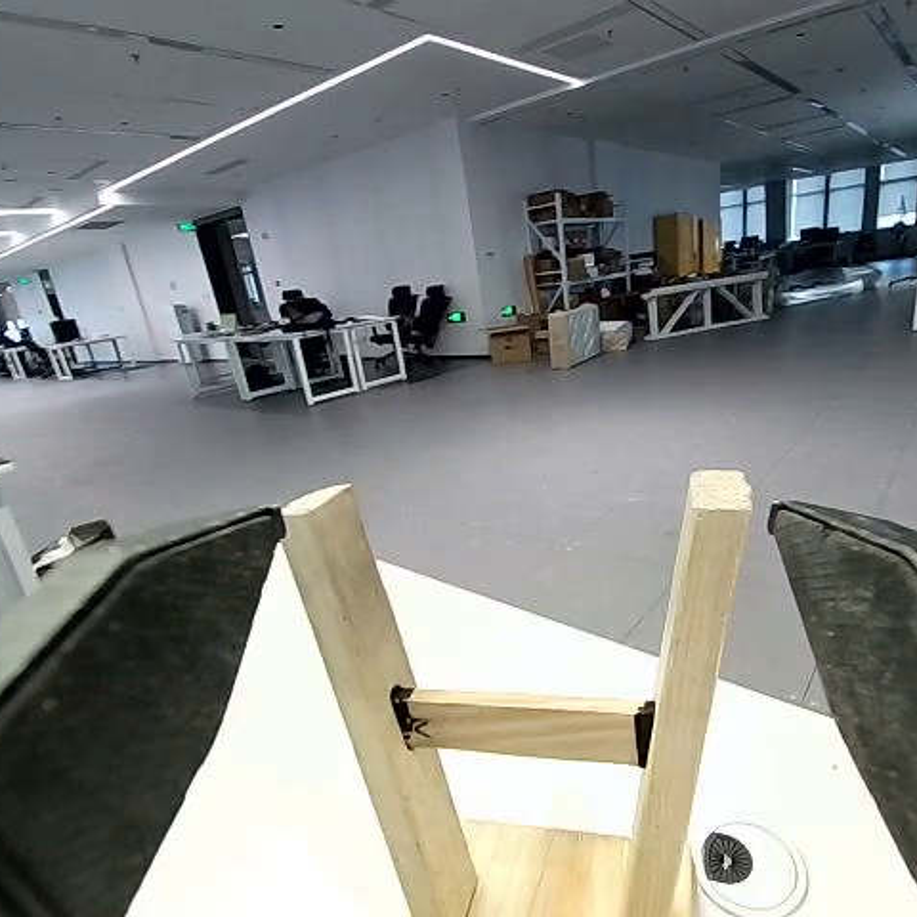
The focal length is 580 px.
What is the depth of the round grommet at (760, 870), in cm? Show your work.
Actual size ≈ 5.0 cm
Opposite edges: (698, 870), (807, 870)
Size in the image = 807 - 698 = 109 px
Distance = focal length * actual size / size in the image = 580 * 5.0 / 109 = 26.6 cm
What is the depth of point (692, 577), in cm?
14.2
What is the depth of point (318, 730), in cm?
41.5
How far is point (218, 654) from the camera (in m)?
0.08
